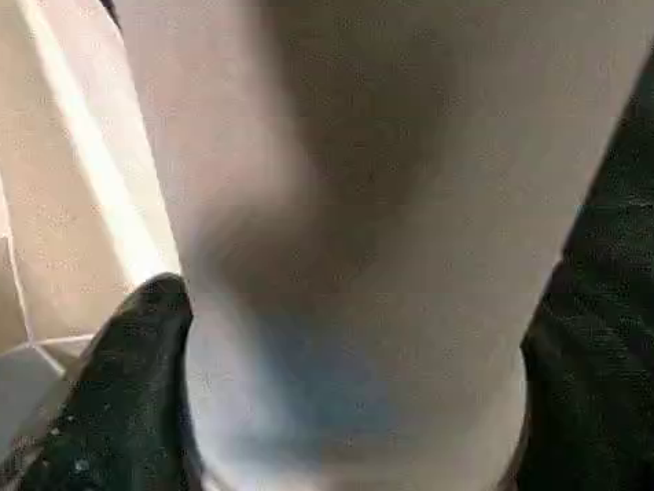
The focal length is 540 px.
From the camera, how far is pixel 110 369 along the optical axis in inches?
2.77

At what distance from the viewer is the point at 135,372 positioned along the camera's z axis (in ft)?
0.231

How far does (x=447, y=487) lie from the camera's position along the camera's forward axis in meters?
0.074

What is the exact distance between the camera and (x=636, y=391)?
0.220 ft

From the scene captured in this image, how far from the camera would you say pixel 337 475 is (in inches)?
2.89

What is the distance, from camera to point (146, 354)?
74 mm

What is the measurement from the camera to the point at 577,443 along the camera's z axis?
6.7 centimetres

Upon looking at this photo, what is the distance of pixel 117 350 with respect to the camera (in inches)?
2.90

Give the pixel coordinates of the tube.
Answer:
(370, 194)

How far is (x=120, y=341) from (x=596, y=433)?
2.50 inches

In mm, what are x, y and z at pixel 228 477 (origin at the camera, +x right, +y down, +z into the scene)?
(-14, 34, 78)

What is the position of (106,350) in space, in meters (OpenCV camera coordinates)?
(-0.031, 0.015, 0.074)
